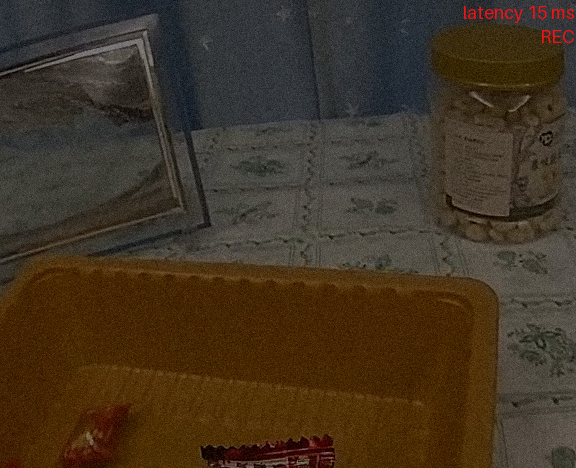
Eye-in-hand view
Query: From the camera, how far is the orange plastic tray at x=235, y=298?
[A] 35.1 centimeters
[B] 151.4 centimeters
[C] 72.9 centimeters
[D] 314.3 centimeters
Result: A
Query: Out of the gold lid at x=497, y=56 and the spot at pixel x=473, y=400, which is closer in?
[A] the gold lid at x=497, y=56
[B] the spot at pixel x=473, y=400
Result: B
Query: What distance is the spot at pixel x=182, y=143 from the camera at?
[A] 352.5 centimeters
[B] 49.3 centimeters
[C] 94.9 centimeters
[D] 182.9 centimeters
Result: B
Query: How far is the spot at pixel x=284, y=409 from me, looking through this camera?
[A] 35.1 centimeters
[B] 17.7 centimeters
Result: A
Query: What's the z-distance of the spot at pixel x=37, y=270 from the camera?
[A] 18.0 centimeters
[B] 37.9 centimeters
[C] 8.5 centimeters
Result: B
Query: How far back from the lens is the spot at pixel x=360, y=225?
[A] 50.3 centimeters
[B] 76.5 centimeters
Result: A
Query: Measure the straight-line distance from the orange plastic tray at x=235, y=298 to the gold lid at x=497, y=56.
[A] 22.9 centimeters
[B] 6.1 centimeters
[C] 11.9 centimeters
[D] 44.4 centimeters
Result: A
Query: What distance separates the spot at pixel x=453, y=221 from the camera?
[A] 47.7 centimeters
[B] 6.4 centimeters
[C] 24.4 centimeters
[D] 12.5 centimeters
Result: A
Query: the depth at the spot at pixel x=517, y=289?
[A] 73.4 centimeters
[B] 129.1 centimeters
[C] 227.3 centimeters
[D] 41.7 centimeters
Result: D
